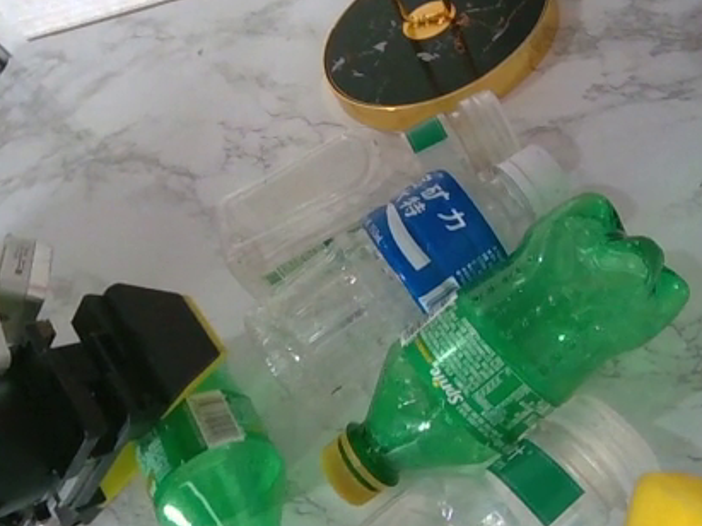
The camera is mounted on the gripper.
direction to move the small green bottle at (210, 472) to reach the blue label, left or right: right
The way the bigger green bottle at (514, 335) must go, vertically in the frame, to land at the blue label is up.
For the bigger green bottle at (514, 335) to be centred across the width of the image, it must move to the left.
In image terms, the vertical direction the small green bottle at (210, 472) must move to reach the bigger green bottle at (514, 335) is up.
